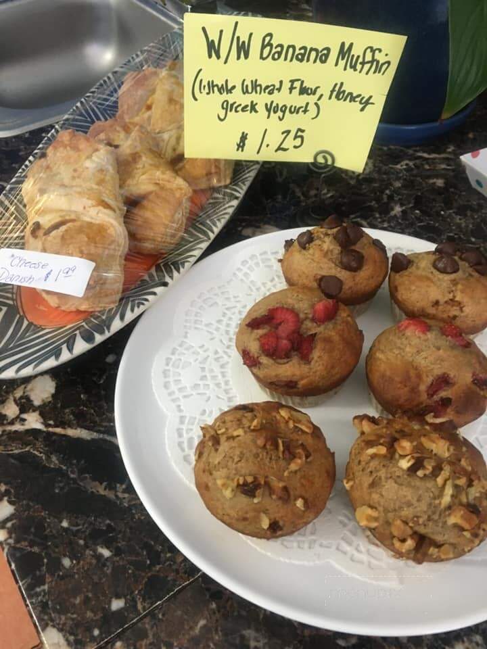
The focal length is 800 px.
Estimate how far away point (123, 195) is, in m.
0.528
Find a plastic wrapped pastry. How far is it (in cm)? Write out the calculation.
Pixel: (78, 215)
Opposite edges: (63, 132), (95, 309)
Span in pixels = √((95 − 63)² + (309 − 132)²) = 180 px
True span ≈ 11.2 cm
Distance = focal length × true span / span in pixels = 800 × 11.2 / 180 = 49.8 cm
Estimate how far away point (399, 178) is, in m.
0.633
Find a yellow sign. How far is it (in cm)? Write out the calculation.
Pixel: (283, 88)
Opposite edges: (186, 86), (387, 92)
Span in pixels = √((387 − 186)² + (92 − 86)²) = 201 px
True span ≈ 12.3 cm
Distance = focal length × true span / span in pixels = 800 × 12.3 / 201 = 49.0 cm
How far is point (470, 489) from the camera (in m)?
0.389
